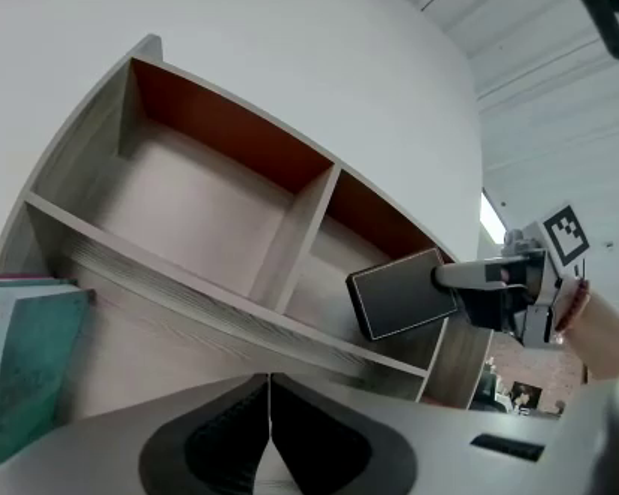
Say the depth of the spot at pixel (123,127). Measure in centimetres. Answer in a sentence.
The spot at pixel (123,127) has a depth from the camera of 24.8 cm.

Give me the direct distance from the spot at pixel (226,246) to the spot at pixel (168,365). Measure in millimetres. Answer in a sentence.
The Euclidean distance from the spot at pixel (226,246) to the spot at pixel (168,365) measures 213 mm.

